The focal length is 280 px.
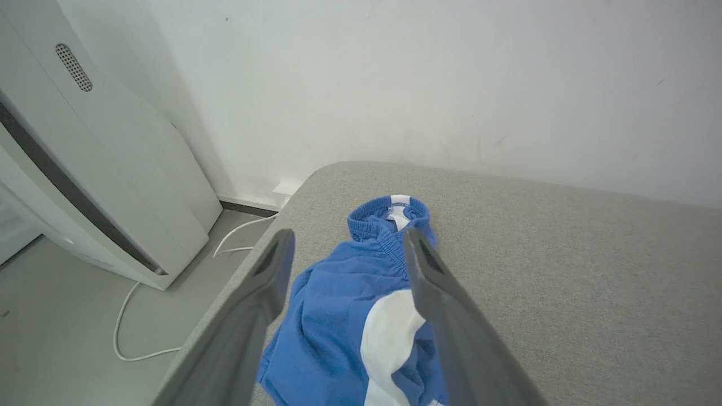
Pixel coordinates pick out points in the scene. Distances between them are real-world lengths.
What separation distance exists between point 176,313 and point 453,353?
2.952ft

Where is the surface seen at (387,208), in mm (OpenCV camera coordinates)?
(38, 14, 350)

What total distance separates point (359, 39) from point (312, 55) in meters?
0.10

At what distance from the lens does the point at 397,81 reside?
0.53 m

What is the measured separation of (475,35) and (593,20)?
0.16m

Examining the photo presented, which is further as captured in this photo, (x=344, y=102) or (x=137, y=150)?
(x=137, y=150)

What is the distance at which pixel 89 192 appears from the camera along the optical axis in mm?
554

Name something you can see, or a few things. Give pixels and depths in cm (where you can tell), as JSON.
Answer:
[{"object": "large white appliance", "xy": [84, 169], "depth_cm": 53.8}, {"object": "white cable", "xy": [120, 314]}, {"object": "garment", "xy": [332, 315], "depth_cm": 20.1}]

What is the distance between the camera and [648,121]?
0.43 m

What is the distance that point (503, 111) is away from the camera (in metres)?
0.50

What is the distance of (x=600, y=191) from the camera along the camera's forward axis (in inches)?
15.47

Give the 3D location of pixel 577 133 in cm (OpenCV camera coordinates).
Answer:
(39.1, -11.5, 47.9)

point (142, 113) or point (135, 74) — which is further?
point (135, 74)

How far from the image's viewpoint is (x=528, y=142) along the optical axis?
1.705 ft

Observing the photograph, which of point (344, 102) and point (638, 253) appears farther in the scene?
point (344, 102)

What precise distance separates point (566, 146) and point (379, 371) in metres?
0.54

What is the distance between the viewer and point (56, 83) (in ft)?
1.55

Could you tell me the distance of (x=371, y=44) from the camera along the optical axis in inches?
19.65
